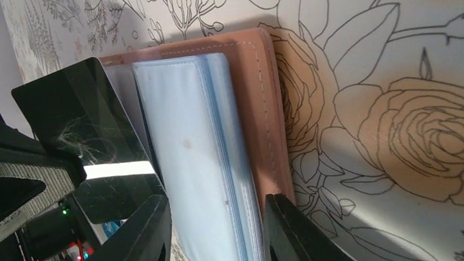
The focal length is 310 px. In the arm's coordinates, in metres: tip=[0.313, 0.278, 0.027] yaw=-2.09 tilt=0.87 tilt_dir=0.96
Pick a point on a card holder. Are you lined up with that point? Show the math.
Card holder: pixel (185, 87)
Going straight down, the gripper lands at: (245, 197)
Gap right in the image: about -0.027 m
Gap up in the image: about 0.032 m
Image right, in the arm's axes = (cos(yaw), sin(yaw)) = (cos(-2.09), sin(-2.09)) = (-0.496, -0.868)
Image up, in the arm's axes = (-sin(yaw), cos(yaw)) = (0.868, -0.496)
Move = gap right * image right + gap up * image up = -0.027 * (-0.496, -0.868) + 0.032 * (0.868, -0.496) = (0.041, 0.008) m
Goal = tip + move = (0.313, 0.278) + (0.041, 0.008) = (0.354, 0.286) m
Distance to move = sqrt(0.041^2 + 0.008^2) = 0.042 m
Lined up (within 0.02 m)? 0.042 >= 0.02, so no
